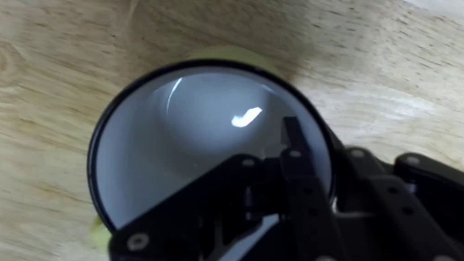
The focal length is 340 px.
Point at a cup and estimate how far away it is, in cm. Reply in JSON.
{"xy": [200, 112], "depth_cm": 20.6}
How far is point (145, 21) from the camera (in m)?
0.202
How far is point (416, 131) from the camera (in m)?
0.225
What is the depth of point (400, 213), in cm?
8.8
